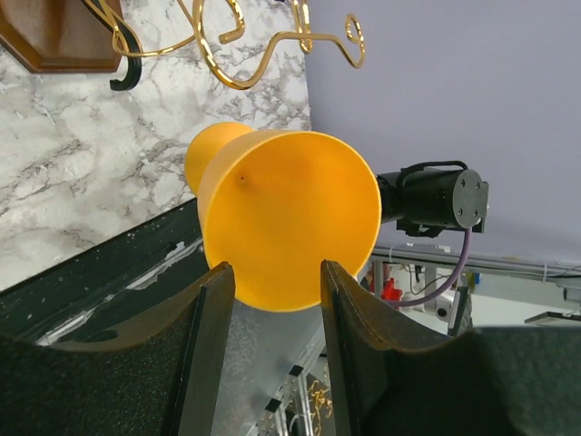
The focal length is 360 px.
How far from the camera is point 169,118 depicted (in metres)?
0.485

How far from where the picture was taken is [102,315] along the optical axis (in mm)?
422

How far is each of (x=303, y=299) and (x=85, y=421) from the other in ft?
0.431

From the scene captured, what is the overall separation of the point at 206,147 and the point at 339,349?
22.7 cm

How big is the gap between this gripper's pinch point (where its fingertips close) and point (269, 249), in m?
0.057

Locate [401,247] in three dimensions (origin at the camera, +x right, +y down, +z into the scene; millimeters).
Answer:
(279, 64, 919)

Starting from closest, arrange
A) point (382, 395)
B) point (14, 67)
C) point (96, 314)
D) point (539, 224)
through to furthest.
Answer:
point (382, 395) → point (14, 67) → point (96, 314) → point (539, 224)

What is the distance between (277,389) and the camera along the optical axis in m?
0.824

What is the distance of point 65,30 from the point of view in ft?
1.137

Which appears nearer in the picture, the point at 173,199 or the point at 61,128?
the point at 61,128

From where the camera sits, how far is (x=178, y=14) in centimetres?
48.1

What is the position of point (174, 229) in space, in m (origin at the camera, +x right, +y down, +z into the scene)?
(-0.172, 0.009, 0.513)

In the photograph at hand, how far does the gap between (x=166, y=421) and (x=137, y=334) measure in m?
0.018

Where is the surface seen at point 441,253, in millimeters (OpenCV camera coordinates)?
(358, 75, 861)

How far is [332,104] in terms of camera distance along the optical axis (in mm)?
858

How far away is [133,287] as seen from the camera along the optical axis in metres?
0.458

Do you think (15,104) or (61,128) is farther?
(61,128)

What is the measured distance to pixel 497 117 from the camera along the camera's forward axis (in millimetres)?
709

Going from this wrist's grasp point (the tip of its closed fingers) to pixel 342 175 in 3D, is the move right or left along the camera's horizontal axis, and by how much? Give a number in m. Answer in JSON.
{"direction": "right", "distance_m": 0.032}

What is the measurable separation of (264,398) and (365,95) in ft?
2.344

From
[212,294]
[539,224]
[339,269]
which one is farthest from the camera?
[539,224]

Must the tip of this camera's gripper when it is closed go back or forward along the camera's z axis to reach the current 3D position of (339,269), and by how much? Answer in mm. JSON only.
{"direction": "back", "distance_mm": 21}

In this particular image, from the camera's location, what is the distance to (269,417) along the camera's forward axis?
0.785m

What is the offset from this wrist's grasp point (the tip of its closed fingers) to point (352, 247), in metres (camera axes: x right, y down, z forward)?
(0.038, -0.006, 0.035)

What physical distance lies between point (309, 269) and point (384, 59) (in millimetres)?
715

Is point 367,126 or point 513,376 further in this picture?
point 367,126

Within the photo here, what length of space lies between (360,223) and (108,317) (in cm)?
37.6
